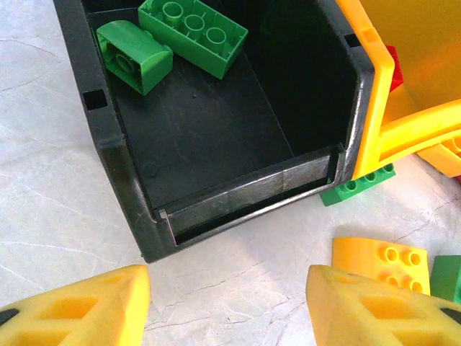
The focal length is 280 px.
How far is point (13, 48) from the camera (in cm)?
17.4
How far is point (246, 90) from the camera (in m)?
0.198
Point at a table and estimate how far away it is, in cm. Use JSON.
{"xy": [65, 180], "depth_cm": 15.9}
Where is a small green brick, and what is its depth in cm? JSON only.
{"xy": [358, 186], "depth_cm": 17.6}
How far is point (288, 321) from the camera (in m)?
0.162
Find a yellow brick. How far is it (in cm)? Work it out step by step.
Position in the image: (382, 256)
Edge pixels: (332, 251), (428, 272)
Size in pixels = sqrt((428 - 332)**2 + (272 - 251)**2) = 98 px
True size ~ 5.7 cm
Distance from the camera = focal length * true size / size in pixels = 280 * 5.7 / 98 = 16.3 cm
